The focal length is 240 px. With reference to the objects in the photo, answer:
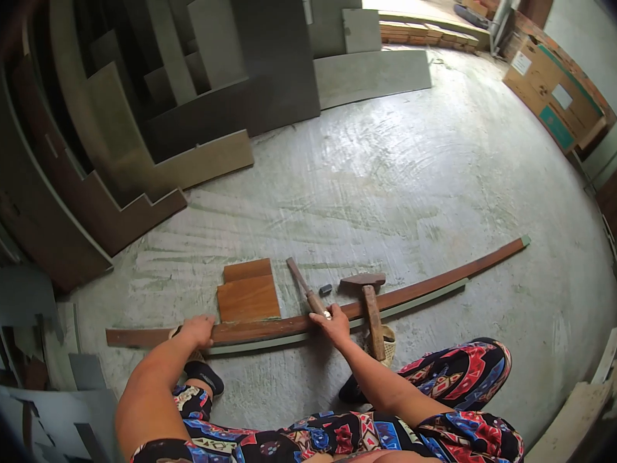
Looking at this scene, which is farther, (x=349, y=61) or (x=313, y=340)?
(x=349, y=61)

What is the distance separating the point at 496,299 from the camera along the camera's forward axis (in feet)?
2.098

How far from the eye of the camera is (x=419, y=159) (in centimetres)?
82.5

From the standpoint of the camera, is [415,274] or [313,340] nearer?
[313,340]

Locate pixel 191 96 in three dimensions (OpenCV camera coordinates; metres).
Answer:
(-0.432, -0.488, 0.683)

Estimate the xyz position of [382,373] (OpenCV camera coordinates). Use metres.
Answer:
(0.134, 0.261, 0.362)

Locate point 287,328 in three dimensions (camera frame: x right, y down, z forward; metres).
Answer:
(-0.057, 0.260, 0.598)

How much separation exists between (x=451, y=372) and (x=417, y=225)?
516mm

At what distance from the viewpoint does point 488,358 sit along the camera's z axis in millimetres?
267

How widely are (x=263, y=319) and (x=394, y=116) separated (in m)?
0.936

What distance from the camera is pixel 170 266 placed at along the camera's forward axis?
0.662 m

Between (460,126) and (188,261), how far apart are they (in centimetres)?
130.9

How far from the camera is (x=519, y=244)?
0.696 metres

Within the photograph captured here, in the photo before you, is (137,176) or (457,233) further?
(457,233)

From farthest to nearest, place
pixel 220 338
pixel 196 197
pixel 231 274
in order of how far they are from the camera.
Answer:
pixel 196 197 > pixel 231 274 > pixel 220 338

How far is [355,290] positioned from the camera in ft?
2.142

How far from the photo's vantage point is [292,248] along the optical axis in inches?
27.09

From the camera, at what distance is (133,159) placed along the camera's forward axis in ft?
1.926

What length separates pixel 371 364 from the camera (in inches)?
15.70

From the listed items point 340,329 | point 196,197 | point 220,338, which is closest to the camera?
point 340,329

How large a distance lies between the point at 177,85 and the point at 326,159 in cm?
62.5

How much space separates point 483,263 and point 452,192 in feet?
0.970

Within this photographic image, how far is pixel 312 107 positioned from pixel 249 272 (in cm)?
63.3
